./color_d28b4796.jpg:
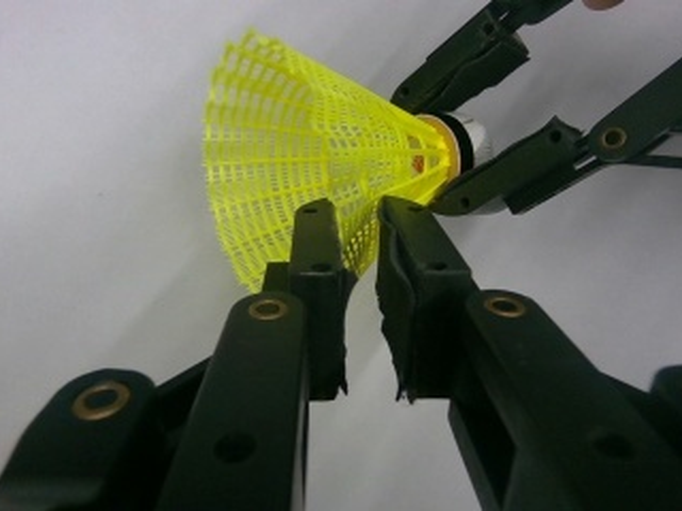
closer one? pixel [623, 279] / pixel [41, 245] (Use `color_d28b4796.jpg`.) pixel [41, 245]
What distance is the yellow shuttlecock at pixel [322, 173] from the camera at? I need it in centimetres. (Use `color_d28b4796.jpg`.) approx. 12.3 cm
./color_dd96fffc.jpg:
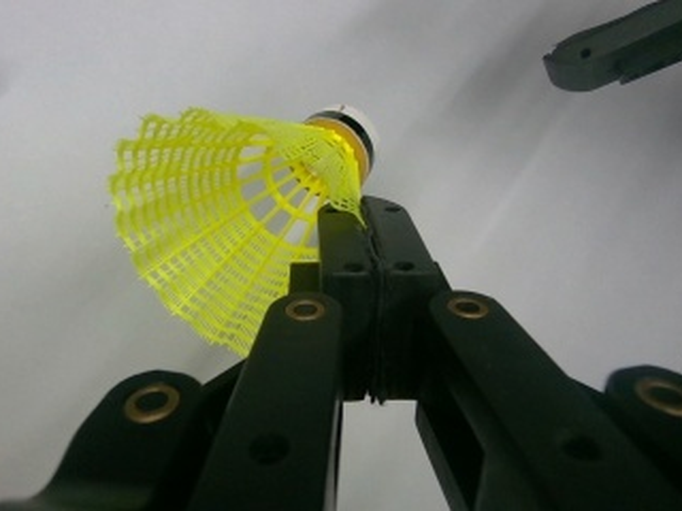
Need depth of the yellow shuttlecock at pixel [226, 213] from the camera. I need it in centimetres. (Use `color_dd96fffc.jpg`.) approx. 13.4 cm
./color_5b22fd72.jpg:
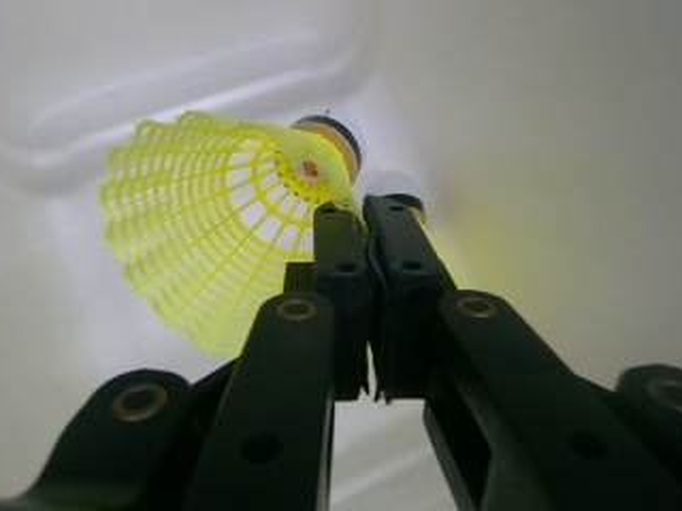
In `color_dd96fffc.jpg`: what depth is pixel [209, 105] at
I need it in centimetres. approx. 19.3 cm
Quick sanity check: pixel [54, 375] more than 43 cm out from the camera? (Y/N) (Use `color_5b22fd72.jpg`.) N
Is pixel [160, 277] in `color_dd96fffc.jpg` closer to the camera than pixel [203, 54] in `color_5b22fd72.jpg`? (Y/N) Y
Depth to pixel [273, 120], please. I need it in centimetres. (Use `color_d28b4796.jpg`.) approx. 12.2 cm
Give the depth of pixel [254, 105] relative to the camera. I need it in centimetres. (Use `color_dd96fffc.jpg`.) approx. 19.7 cm
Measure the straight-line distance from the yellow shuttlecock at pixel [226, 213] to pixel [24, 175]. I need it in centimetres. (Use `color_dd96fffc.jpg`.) approx. 9.4 cm
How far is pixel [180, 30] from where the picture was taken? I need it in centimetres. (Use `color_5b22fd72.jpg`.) approx. 21.6 cm
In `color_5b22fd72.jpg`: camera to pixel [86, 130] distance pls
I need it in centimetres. approx. 20.3 cm
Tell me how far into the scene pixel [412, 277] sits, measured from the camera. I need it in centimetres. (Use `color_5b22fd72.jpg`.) approx. 8.5 cm
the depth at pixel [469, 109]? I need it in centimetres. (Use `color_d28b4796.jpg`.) approx. 18.9 cm
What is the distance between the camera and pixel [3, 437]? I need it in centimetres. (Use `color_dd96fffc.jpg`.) approx. 14.5 cm
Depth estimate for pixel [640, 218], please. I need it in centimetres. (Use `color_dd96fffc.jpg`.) approx. 22.1 cm
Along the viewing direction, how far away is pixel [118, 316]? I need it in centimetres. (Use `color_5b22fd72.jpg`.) approx. 19.4 cm
